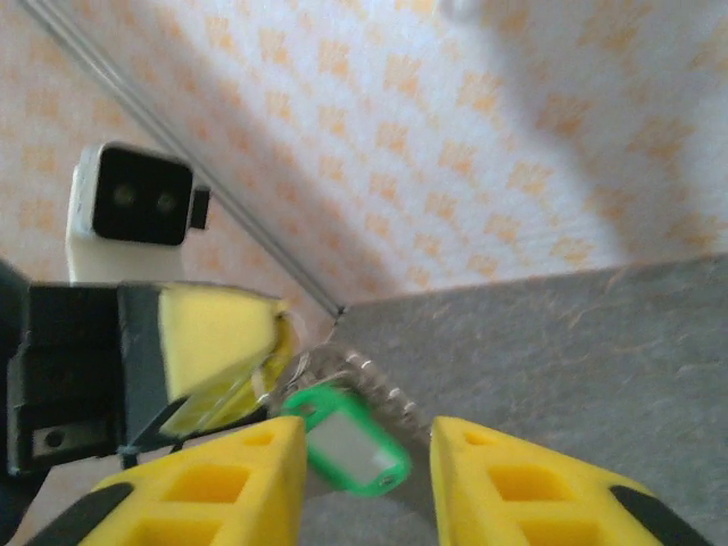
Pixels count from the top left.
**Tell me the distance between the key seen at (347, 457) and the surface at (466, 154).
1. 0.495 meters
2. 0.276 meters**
1

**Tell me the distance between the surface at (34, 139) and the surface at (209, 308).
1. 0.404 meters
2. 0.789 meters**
2

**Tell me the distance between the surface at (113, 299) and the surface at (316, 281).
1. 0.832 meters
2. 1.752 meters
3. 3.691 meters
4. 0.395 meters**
1

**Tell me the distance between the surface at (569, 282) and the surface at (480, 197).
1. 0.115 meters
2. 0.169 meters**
2

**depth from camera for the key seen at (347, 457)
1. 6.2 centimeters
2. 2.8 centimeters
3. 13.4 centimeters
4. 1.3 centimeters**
3

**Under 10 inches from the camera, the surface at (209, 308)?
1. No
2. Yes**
2

